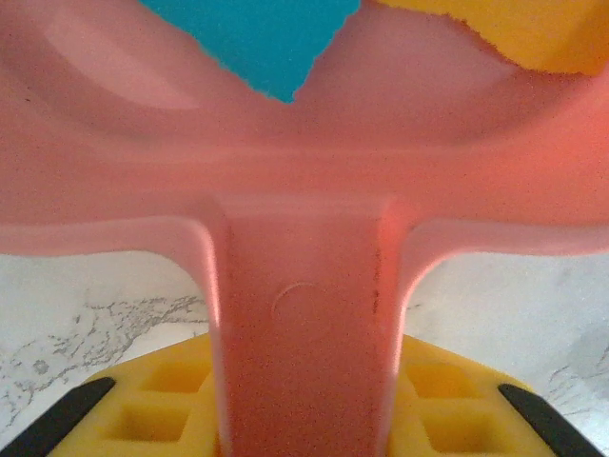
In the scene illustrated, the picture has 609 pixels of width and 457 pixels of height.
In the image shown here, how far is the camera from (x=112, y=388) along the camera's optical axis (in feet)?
0.205

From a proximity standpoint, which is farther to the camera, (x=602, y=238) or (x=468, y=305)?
(x=468, y=305)

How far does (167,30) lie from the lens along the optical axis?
0.065 metres

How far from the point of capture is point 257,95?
0.225ft

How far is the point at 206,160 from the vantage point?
0.225 feet

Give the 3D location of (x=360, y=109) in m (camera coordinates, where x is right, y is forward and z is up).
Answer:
(0.011, 0.069, 0.022)

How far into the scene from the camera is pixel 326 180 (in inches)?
2.41

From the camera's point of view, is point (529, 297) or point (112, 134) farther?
point (529, 297)

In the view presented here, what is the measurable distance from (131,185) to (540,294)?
0.097 meters

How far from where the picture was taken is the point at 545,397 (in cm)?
11.1

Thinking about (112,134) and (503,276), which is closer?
(112,134)

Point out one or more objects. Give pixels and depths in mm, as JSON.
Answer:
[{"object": "teal paper scrap", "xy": [262, 38], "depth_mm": 64}, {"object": "orange-yellow paper scrap", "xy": [534, 29], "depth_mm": 63}]

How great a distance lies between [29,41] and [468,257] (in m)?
0.099

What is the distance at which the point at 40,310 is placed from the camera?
3.71 inches

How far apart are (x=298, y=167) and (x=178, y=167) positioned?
22 millimetres

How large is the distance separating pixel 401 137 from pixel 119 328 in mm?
84

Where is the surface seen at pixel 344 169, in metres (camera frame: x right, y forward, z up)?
(0.007, 0.065, 0.010)

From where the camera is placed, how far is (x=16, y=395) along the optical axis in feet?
0.357
